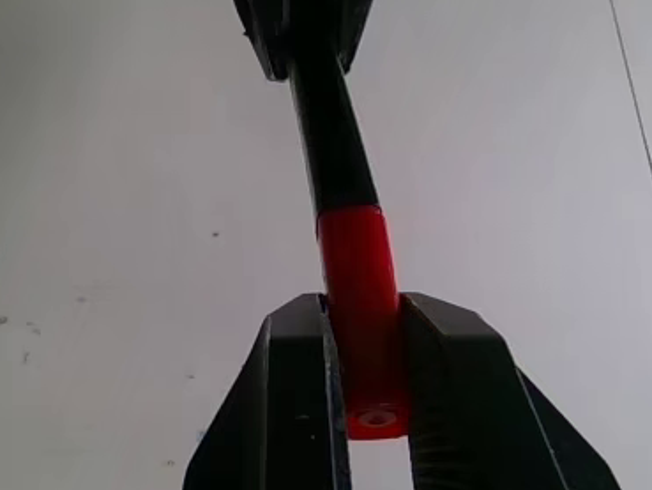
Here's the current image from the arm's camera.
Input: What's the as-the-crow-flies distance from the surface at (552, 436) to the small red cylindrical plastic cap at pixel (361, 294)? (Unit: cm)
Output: 3.5 centimetres.
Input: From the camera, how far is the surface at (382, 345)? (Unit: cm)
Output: 9.3 centimetres.
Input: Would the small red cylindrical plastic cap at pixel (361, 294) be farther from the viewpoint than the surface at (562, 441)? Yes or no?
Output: Yes.
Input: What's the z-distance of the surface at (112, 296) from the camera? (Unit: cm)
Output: 16.5 centimetres.
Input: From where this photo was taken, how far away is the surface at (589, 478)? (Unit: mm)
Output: 66 millimetres.
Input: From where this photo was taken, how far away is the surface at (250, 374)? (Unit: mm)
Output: 74 millimetres.
